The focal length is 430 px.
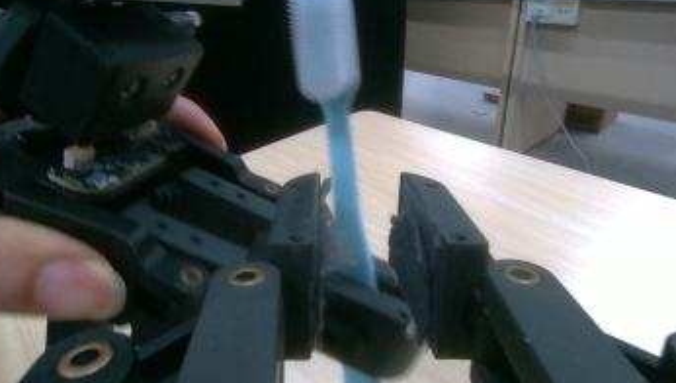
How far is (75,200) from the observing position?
0.279 ft

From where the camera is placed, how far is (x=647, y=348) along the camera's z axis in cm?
27.9

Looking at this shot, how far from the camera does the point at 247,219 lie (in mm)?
128

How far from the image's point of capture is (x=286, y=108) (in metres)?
1.47

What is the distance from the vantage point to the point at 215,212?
0.13 metres

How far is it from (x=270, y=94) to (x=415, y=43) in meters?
0.84

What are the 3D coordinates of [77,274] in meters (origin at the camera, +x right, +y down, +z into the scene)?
(-0.047, 0.015, 0.075)

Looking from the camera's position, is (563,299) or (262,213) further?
(262,213)

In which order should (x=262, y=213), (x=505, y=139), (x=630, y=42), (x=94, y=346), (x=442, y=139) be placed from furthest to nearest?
1. (x=505, y=139)
2. (x=630, y=42)
3. (x=442, y=139)
4. (x=262, y=213)
5. (x=94, y=346)

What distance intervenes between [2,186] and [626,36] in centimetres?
165.4

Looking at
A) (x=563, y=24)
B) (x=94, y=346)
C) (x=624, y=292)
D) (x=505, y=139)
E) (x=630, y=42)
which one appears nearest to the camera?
(x=94, y=346)

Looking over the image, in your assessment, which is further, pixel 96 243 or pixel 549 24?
pixel 549 24

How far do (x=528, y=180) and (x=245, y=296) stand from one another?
0.45m

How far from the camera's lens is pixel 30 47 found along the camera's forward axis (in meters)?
0.08

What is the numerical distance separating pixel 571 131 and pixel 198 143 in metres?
2.26

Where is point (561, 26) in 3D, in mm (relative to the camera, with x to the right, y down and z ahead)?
(763, -565, 1458)

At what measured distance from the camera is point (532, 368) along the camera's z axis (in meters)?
0.07

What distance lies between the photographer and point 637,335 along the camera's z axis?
288 mm

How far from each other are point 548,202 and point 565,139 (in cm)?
180.3

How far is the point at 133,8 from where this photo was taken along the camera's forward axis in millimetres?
98

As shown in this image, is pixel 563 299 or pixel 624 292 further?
pixel 624 292

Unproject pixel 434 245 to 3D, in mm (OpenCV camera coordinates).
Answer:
(21, 12, 94)

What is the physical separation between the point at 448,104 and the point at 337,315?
8.257ft
